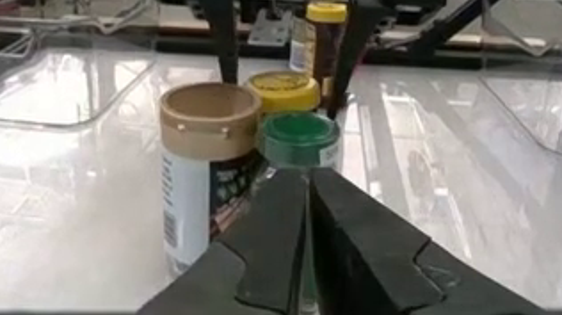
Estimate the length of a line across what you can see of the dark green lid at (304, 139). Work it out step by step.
Physical span ≈ 3.7 cm
Edges: (260, 139), (338, 139)
Span in pixels = 338 - 260 = 78 px
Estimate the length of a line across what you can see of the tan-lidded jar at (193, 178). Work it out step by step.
Physical span ≈ 4.9 cm
Edges: (162, 178), (251, 178)
Span in pixels = 251 - 162 = 89 px
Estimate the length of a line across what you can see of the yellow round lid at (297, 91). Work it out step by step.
Physical span ≈ 3.8 cm
Edges: (257, 93), (319, 90)
Span in pixels = √((319 - 257)² + (93 - 90)²) = 62 px
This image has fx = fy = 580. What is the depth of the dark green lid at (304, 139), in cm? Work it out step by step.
Distance = focal length · physical span / span in pixels = 580 · 3.7 / 78 = 27.5 cm
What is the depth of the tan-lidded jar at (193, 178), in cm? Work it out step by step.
Distance = focal length · physical span / span in pixels = 580 · 4.9 / 89 = 31.9 cm
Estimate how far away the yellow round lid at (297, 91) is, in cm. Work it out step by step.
Distance = focal length · physical span / span in pixels = 580 · 3.8 / 62 = 35.5 cm
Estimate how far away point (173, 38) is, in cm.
79.9
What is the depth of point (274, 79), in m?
0.350
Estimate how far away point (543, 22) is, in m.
0.742
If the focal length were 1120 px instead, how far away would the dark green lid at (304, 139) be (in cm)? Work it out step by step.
Distance = focal length · physical span / span in pixels = 1120 · 3.7 / 78 = 53.1 cm
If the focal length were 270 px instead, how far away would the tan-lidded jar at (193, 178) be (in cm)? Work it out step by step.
Distance = focal length · physical span / span in pixels = 270 · 4.9 / 89 = 14.9 cm
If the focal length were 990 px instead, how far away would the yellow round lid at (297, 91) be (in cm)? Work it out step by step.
Distance = focal length · physical span / span in pixels = 990 · 3.8 / 62 = 60.7 cm
